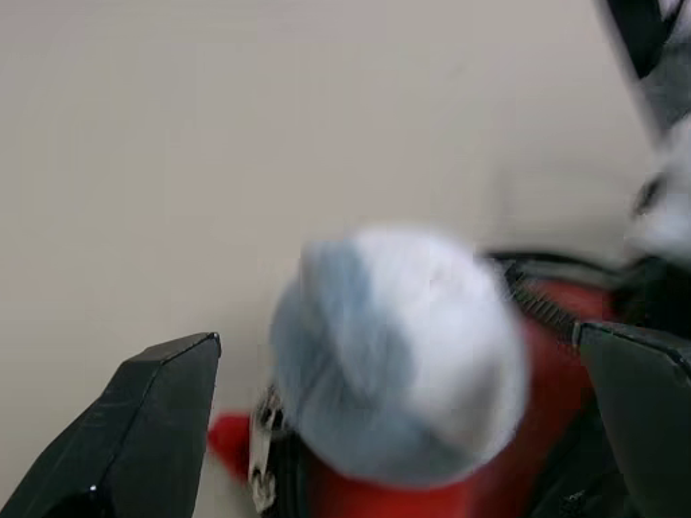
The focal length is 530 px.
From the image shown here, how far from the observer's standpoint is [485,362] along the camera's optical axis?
117mm

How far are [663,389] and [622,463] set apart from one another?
0.063 ft

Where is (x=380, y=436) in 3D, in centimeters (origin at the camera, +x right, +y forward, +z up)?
(0.7, 11.2, -3.9)

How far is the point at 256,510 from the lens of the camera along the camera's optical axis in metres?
0.161

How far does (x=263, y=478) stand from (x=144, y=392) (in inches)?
3.68

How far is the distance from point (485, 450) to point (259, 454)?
7.0cm

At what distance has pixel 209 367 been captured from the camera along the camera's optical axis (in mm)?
98

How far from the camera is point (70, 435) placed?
0.209ft

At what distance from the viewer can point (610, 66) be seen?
34.9 centimetres

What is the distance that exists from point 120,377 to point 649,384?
8.0 cm

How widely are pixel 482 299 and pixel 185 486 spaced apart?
0.249 feet

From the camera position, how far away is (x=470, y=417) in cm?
11.4

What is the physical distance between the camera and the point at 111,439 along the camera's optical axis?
2.46 inches

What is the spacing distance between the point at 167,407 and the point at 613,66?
37.1 centimetres

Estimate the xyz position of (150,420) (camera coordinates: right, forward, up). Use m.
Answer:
(-0.026, 0.069, -0.022)

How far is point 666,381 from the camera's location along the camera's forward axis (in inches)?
2.99

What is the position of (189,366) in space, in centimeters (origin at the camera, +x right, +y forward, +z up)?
(-2.6, 8.7, -1.8)

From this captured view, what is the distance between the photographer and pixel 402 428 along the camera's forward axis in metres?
0.110
